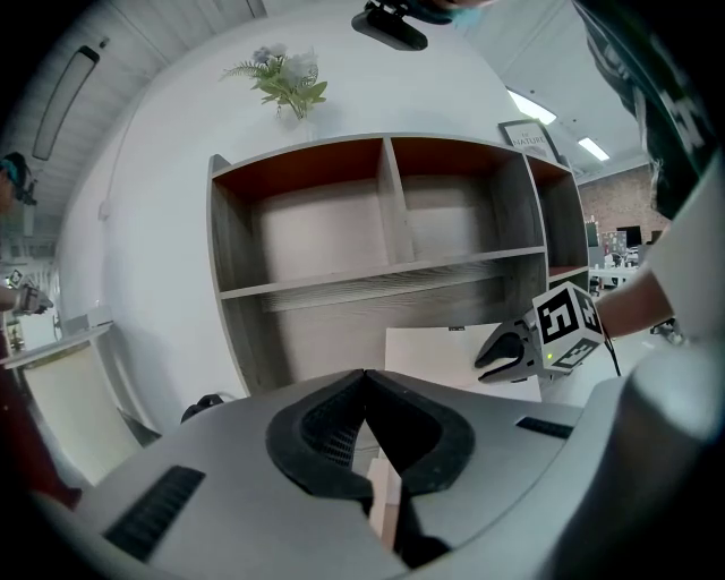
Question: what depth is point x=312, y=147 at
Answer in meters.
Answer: Estimated at 0.224 m.

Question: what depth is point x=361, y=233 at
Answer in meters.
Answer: Estimated at 0.373 m.

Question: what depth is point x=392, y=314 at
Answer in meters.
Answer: Estimated at 0.390 m.

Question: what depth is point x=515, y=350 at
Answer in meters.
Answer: Estimated at 0.215 m.

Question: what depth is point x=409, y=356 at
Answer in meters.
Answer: Estimated at 0.353 m.

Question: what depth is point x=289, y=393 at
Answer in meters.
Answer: Estimated at 0.074 m.

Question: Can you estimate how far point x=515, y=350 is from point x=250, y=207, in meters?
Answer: Approximately 0.614 m.

